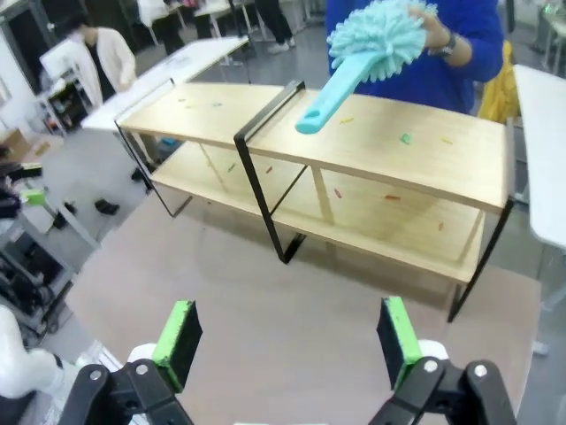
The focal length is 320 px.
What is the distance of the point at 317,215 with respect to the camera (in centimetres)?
61.5

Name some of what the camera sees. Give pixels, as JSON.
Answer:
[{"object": "teal duster", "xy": [380, 43]}]

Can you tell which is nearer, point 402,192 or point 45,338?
point 402,192

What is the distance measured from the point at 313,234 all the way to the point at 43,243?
214.4cm

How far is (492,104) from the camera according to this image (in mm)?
1532

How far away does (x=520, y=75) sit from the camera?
1073 mm

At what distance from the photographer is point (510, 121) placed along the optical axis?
391mm

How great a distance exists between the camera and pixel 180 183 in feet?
2.576

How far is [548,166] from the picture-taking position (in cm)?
71.6

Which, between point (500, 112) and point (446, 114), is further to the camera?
point (500, 112)

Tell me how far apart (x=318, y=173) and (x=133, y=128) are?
0.437 meters

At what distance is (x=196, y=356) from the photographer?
2.118 ft

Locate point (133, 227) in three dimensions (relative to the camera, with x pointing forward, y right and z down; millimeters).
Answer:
(964, -486, 29)

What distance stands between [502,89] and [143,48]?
652.9 centimetres

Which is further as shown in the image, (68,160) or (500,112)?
(68,160)

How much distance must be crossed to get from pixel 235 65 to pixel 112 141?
1.907 m

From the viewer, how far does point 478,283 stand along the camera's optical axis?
23.60 inches

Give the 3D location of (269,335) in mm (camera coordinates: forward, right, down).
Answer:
(648, -29, 248)
